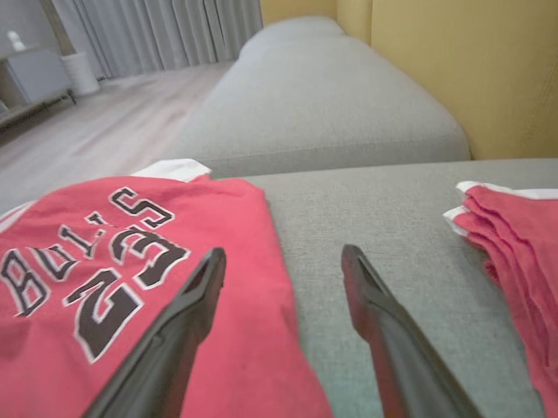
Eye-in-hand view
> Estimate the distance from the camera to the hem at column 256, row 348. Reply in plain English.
Around 13.0 centimetres.
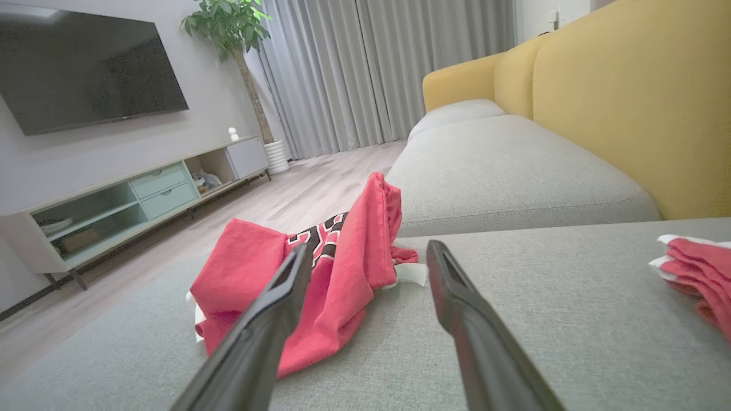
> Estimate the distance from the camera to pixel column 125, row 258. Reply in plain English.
Around 191.0 centimetres.
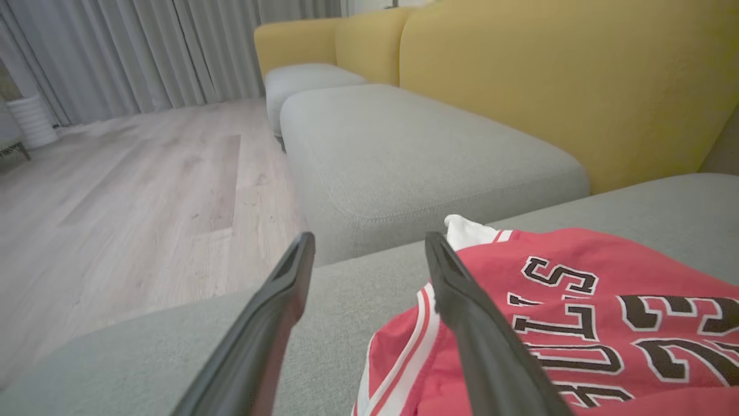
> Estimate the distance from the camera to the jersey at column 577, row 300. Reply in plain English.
Around 21.4 centimetres.
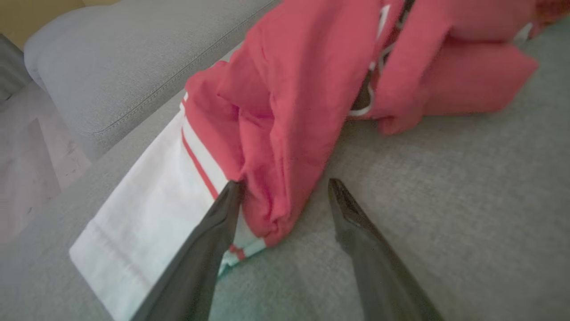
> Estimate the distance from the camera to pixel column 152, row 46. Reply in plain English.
Around 40.5 centimetres.
